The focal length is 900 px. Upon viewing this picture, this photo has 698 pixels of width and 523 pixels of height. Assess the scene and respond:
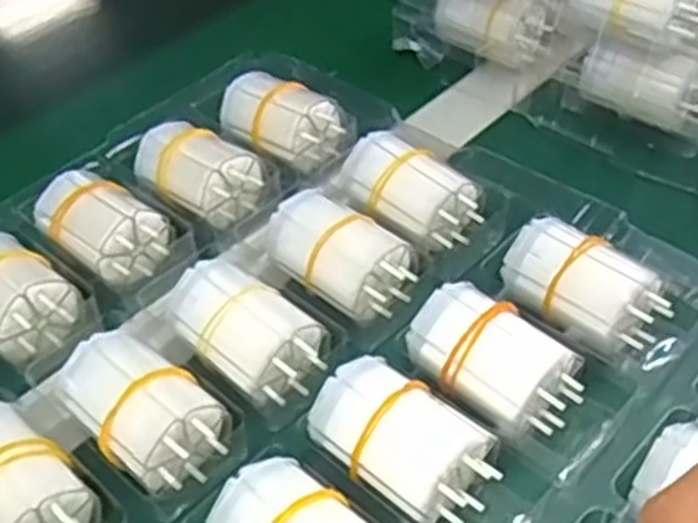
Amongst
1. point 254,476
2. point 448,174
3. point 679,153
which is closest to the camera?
point 254,476

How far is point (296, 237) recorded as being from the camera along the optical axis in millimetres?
384

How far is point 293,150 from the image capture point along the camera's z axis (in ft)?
1.454

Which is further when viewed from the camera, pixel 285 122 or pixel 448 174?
pixel 285 122

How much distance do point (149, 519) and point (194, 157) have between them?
17.1cm

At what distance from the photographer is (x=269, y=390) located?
1.135 feet

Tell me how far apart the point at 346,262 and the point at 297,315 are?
3.0 centimetres

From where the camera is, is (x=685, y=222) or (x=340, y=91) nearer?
(x=685, y=222)

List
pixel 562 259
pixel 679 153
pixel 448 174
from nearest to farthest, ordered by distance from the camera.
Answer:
pixel 562 259 < pixel 448 174 < pixel 679 153

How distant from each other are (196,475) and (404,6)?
291 mm

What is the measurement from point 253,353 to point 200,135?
144mm

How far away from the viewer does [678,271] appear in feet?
1.197

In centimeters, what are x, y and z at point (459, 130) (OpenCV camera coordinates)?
(6.2, -7.3, 50.2)

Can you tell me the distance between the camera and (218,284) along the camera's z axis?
1.184ft

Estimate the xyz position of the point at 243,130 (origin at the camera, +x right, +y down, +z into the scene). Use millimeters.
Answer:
(-53, -66, 459)

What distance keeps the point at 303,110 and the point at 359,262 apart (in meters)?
0.107

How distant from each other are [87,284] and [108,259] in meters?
0.014

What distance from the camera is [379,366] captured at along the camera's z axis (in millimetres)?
325

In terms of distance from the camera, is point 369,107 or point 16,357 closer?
point 16,357

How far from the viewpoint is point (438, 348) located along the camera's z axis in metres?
0.334

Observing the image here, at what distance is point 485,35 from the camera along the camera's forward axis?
49.0cm

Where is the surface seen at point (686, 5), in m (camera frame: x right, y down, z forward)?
(0.158, -0.120, 0.416)

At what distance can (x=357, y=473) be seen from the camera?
0.309 m
